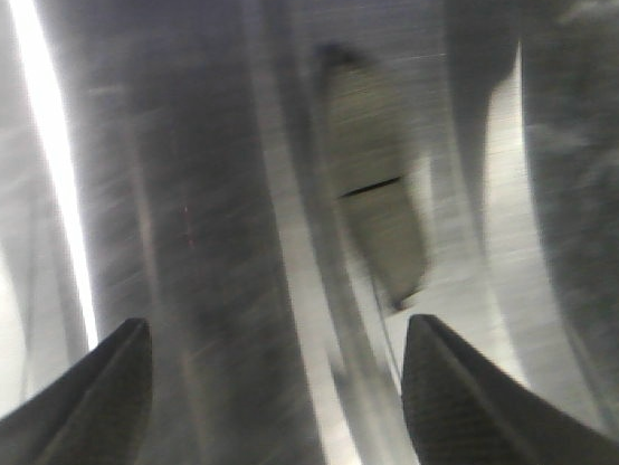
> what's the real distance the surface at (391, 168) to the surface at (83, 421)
0.186 metres.
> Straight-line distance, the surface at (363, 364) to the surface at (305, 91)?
0.123 metres.
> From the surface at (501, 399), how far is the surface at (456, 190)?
0.179 metres.
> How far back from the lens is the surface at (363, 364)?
0.244 metres.
